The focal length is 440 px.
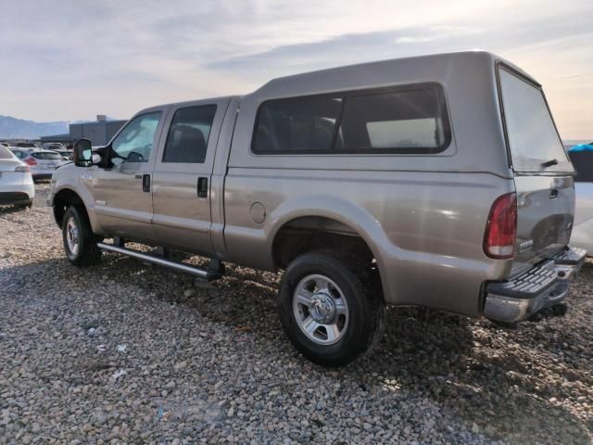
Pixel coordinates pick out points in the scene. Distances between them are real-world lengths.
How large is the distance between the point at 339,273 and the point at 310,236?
27.8 inches

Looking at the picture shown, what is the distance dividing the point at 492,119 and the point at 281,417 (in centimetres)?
215

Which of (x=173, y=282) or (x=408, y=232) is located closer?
(x=408, y=232)

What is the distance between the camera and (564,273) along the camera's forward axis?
3.12 m

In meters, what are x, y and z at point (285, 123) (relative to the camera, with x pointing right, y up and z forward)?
(-0.09, 0.79, 3.56)

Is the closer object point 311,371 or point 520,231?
point 520,231

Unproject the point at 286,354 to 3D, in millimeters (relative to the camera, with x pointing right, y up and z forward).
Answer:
(-76, -1031, 3453)

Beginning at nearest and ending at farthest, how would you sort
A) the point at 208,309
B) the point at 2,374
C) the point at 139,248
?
the point at 2,374, the point at 208,309, the point at 139,248

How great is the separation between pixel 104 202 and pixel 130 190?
59 centimetres

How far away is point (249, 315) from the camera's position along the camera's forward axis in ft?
13.9

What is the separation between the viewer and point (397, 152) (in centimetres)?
288

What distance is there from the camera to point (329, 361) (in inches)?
123

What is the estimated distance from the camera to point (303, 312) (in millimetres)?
3367

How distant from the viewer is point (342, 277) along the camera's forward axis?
301cm

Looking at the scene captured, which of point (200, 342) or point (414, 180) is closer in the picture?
point (414, 180)

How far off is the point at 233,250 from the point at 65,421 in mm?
1780

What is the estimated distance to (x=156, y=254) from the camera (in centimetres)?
486

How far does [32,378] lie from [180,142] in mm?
2422

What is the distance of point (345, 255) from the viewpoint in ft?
10.4

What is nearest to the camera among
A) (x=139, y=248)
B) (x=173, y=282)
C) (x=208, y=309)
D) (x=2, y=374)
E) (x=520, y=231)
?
(x=520, y=231)

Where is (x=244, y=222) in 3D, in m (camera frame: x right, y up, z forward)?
(-0.44, 0.00, 3.73)

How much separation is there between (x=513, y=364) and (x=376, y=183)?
1.78 m

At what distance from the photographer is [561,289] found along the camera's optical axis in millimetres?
3031
